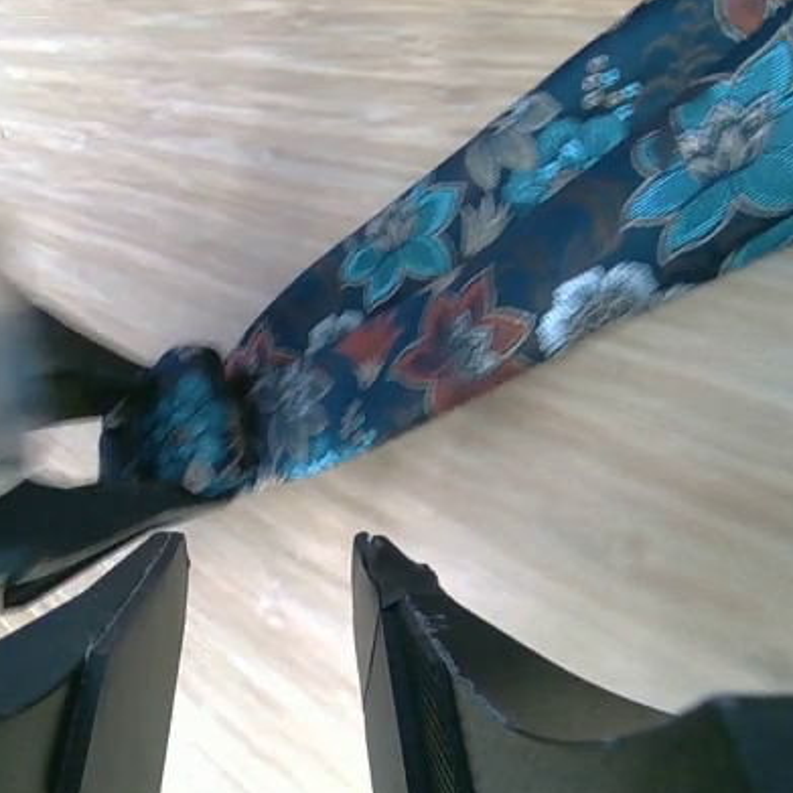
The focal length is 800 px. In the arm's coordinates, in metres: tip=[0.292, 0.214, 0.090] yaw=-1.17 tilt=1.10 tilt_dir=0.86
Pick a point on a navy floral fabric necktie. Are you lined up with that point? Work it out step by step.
Navy floral fabric necktie: pixel (747, 112)
Going straight down, the gripper lands at: (463, 542)
Error right in the picture ≈ 0.072 m
Error up in the picture ≈ 0.083 m
Picture right, in the arm's axes = (cos(yaw), sin(yaw)) = (cos(-1.17), sin(-1.17)) = (0.390, -0.921)
Picture up, in the arm's axes = (-sin(yaw), cos(yaw)) = (0.921, 0.390)
Move = error right · picture right + error up · picture up = 0.072 · (0.390, -0.921) + 0.083 · (0.921, 0.390) = (0.105, -0.034) m
New position = tip + move = (0.292, 0.214) + (0.105, -0.034) = (0.397, 0.180) m
Distance to move = √(0.105² + (-0.034)²) = 0.110 m
Lined up (within 0.02 m)? 0.110 ≥ 0.02, so no
